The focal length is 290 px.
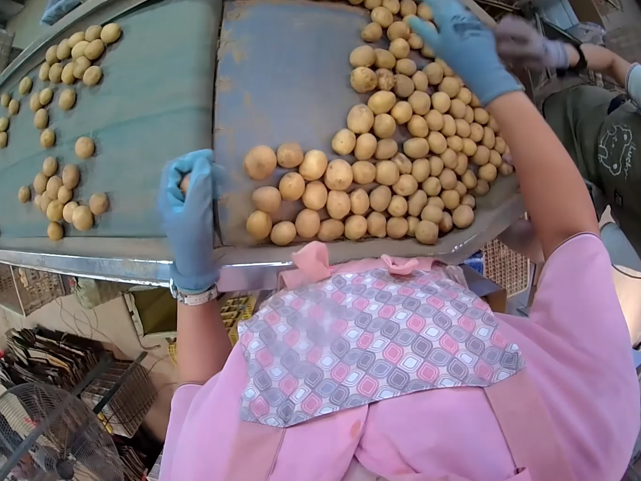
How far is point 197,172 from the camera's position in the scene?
0.290m

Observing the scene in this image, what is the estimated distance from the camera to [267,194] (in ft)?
1.411

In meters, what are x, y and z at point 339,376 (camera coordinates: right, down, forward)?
(0.016, 0.112, 0.218)

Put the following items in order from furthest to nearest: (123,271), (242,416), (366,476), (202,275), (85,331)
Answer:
(85,331) > (123,271) > (202,275) > (242,416) > (366,476)

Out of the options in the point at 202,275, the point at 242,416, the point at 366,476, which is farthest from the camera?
the point at 202,275

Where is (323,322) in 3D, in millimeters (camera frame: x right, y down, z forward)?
(3, 79, 270)

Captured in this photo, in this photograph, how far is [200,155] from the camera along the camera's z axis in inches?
11.74

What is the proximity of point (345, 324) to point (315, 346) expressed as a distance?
0.115ft

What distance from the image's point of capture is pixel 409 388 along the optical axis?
0.600ft

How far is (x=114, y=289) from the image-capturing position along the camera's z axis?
40.69 inches

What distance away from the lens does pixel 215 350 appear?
13.04 inches

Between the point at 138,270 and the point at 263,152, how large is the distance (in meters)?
0.274

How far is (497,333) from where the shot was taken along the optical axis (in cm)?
19.9

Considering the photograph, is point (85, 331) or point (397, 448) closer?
point (397, 448)

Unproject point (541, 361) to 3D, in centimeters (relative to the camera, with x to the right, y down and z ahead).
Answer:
(17.4, 9.6, 16.1)

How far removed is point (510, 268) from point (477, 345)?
1.227m

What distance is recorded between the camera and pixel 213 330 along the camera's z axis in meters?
0.338

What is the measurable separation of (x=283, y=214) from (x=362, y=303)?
0.850 ft

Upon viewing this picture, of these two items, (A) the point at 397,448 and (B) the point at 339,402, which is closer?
(A) the point at 397,448

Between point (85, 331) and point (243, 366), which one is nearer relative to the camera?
point (243, 366)

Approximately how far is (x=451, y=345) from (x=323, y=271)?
171 millimetres

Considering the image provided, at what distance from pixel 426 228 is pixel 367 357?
32.4 cm

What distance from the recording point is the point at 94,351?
1.490 m
